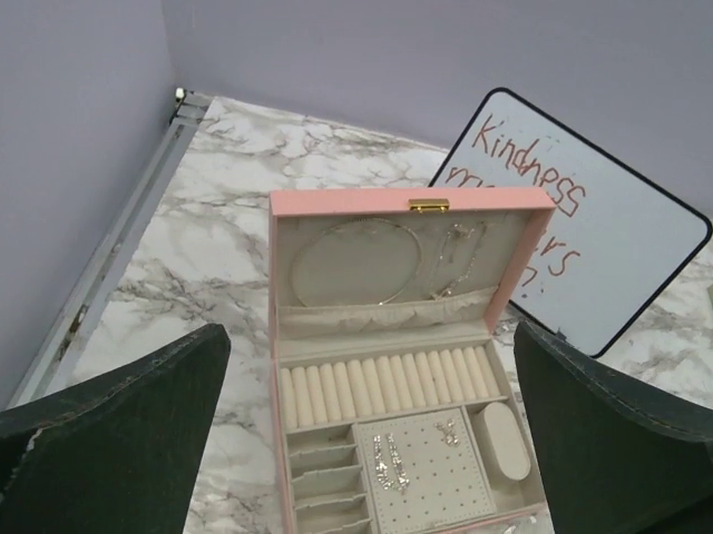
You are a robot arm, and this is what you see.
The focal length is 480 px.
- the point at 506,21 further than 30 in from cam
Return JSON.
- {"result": false}
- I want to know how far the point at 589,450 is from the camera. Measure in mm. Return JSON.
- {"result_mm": 90}
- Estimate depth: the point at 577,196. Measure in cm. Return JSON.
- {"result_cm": 54.4}
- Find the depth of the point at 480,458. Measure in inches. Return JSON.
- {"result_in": 16.7}
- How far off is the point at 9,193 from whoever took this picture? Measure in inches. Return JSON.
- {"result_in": 17.1}
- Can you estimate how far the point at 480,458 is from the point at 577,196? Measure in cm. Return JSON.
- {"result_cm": 31.8}
